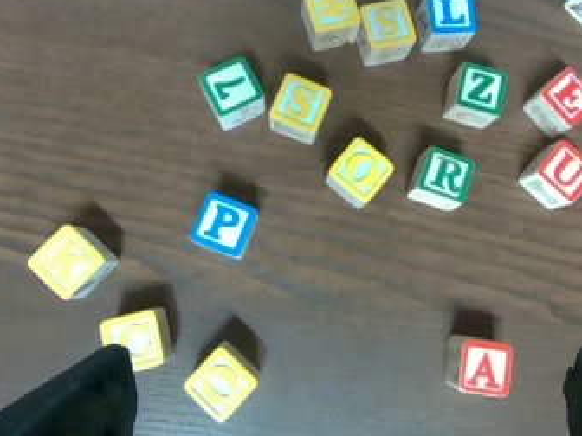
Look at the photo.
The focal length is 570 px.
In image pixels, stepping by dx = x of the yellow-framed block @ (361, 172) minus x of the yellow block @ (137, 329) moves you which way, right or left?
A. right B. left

A

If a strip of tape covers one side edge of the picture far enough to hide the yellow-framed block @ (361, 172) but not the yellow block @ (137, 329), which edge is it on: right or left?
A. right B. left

A

